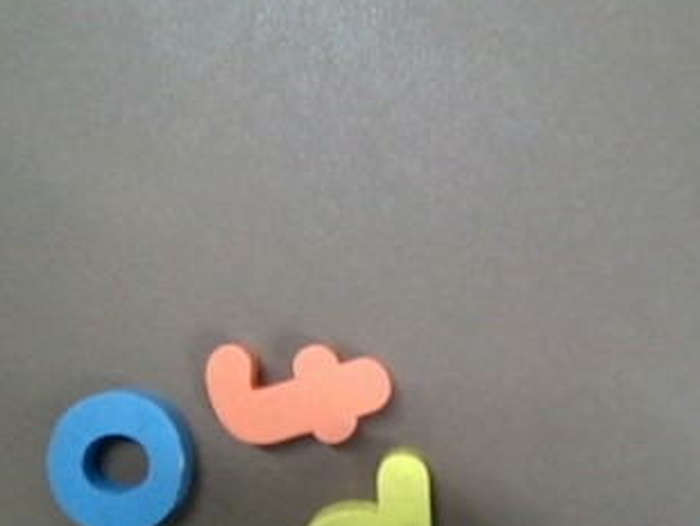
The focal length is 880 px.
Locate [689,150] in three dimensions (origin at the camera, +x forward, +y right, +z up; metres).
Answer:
(0.153, 0.060, 0.020)

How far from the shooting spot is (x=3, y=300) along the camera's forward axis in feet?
0.527

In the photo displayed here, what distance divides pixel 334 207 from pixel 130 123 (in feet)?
0.132

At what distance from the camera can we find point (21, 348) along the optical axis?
0.160m

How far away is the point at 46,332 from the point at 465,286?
76mm

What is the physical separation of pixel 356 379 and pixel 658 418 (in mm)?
53

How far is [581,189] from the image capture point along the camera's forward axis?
6.07 inches

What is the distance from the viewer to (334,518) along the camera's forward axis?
15.0cm

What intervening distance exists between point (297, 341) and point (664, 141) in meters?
0.074

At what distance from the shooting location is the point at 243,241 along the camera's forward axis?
0.518 feet

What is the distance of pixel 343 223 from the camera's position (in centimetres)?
15.7

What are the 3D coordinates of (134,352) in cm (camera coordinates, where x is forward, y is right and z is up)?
(15.9, -3.9, -1.6)

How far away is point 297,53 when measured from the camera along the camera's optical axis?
15.8cm

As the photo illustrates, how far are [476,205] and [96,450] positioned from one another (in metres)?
0.080

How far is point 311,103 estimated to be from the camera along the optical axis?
6.21 inches

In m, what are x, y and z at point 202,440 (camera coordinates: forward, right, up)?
(0.158, -0.026, -0.032)

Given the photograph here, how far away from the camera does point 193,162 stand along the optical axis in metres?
0.159

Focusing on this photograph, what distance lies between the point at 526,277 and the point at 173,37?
77mm
